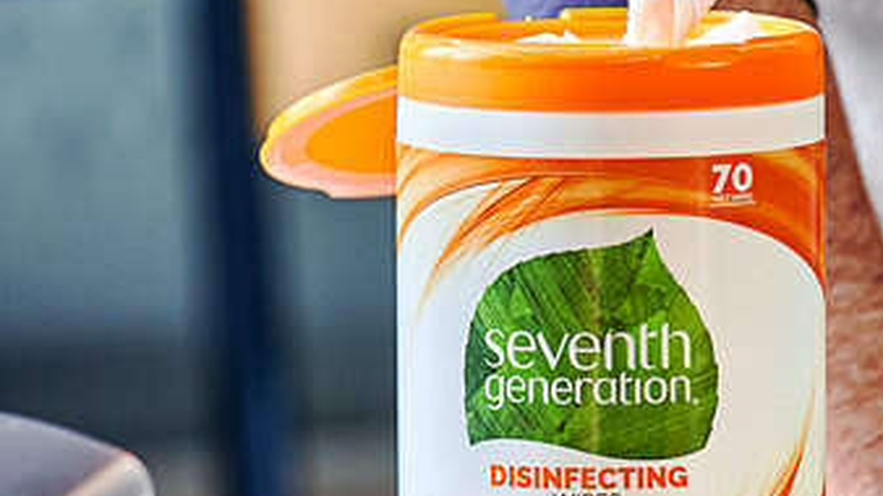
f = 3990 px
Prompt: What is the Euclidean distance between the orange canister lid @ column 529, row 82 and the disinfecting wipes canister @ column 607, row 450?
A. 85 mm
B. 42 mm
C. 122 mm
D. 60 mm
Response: A

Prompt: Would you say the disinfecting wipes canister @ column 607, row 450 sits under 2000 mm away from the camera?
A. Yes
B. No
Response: A

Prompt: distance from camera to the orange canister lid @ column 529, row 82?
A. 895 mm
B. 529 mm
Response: A

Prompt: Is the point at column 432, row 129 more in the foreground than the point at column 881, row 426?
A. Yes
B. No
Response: A

